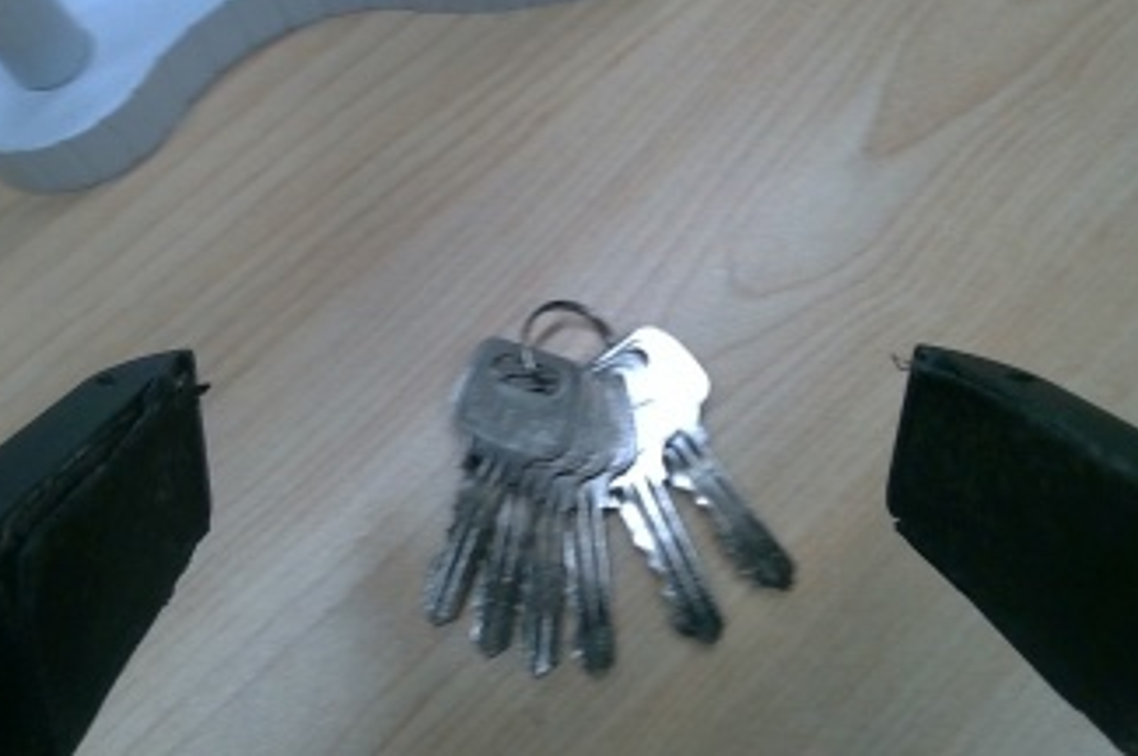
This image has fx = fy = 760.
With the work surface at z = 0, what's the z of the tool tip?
3.2 centimetres
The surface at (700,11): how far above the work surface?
0.0 centimetres
